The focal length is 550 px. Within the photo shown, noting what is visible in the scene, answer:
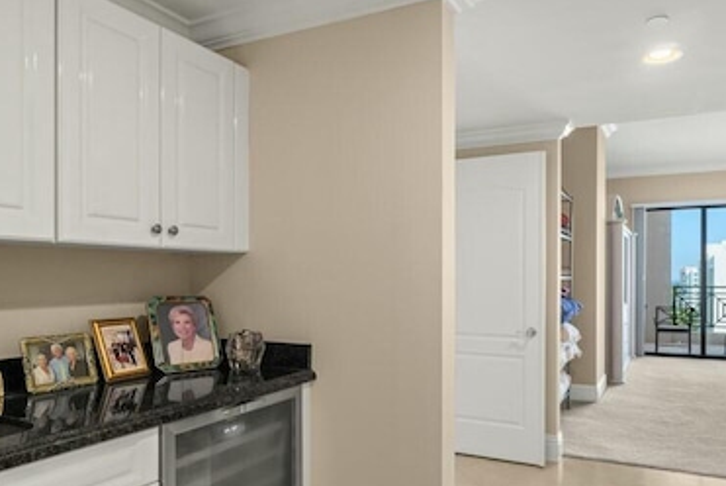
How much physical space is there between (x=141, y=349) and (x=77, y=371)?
262 millimetres

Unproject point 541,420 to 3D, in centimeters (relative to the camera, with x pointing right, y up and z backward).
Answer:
(125, -124, -363)

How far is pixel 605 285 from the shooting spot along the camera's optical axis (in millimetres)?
6079

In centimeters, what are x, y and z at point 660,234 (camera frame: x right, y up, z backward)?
(485, 13, -855)

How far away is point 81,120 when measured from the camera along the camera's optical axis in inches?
73.8

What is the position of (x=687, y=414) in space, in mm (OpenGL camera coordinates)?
(3072, -1619, -4800)

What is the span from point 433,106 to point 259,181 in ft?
2.72

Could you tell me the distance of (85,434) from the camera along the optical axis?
55.0 inches

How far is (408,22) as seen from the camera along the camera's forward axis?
2109 millimetres

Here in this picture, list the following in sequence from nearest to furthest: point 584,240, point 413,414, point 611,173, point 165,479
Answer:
1. point 165,479
2. point 413,414
3. point 584,240
4. point 611,173

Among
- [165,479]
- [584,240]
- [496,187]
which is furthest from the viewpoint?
[584,240]

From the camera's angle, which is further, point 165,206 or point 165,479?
point 165,206

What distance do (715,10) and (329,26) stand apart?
1.63 m

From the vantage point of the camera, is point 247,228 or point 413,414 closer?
point 413,414

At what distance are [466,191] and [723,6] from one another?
203 centimetres

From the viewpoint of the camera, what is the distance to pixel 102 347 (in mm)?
2109

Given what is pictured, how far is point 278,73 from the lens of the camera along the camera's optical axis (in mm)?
2416

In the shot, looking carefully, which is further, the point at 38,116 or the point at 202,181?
the point at 202,181

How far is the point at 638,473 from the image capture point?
3.42 m

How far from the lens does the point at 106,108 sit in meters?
1.95

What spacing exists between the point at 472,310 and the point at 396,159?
7.01 ft

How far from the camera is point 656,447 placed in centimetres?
389

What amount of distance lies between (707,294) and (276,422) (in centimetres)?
829
